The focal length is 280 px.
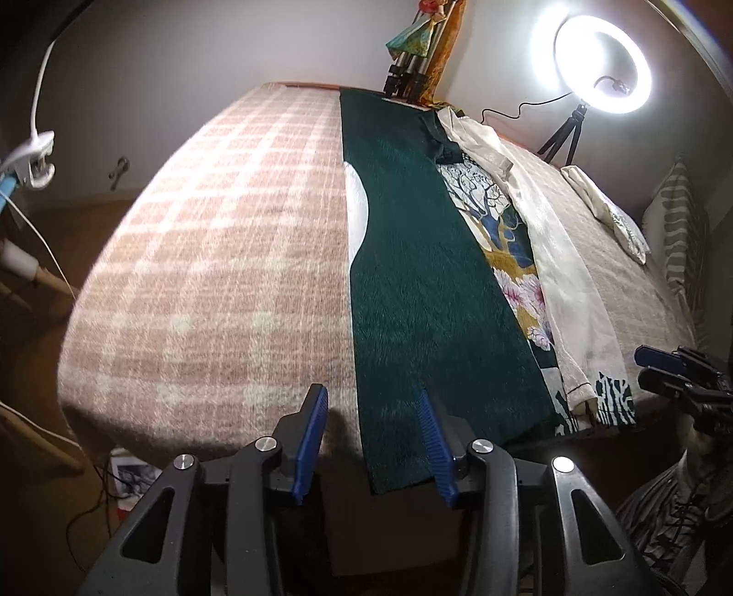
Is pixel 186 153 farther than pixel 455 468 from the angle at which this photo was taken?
Yes

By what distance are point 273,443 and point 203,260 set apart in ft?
0.410

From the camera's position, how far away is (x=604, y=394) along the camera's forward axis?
158 mm

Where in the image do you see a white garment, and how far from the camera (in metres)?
(558, 256), 0.234 metres

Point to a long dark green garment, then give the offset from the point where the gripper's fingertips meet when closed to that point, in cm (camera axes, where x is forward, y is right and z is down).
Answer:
(412, 256), offset (4.6, 2.8, -7.3)

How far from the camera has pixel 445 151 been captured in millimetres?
272

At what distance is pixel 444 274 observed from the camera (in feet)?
0.575

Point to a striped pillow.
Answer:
(682, 229)

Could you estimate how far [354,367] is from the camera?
137 mm

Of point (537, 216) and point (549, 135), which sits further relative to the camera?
point (549, 135)

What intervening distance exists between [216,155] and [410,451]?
11.28 inches

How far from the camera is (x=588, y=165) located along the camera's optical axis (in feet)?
1.762

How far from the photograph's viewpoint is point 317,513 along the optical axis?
0.098 metres

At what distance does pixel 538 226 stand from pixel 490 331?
0.577ft

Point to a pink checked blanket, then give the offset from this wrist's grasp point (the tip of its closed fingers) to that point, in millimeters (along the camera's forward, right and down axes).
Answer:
(220, 239), offset (28, -96, -84)

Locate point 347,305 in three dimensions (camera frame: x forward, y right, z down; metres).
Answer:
(0.154, -0.012, -0.006)

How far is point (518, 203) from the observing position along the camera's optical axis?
0.266 m

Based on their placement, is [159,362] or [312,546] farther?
[159,362]

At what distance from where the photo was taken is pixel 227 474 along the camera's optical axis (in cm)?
6.6

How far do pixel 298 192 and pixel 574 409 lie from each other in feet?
0.827

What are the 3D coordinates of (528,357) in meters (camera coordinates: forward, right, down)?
(0.156, 0.100, 0.026)

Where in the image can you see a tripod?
(566,136)

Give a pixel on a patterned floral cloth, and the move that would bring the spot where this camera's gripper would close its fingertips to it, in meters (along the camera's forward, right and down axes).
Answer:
(509, 247), offset (0.085, 0.120, -0.093)
